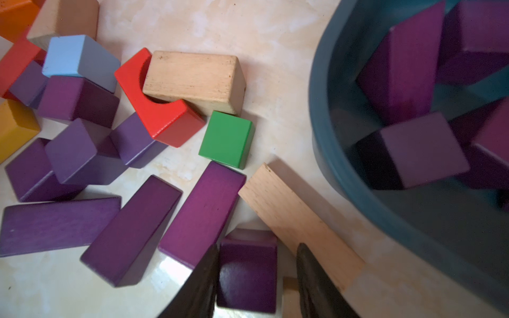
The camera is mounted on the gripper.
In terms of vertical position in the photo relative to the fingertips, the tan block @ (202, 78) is further up.
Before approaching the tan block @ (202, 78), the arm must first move 3.4 centimetres left and 7.7 centimetres up.
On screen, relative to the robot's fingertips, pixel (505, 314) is lower.
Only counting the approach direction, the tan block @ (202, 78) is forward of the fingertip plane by 5.6 centimetres.
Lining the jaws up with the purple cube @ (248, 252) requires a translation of 0.4 centimetres left and 1.0 centimetres up.
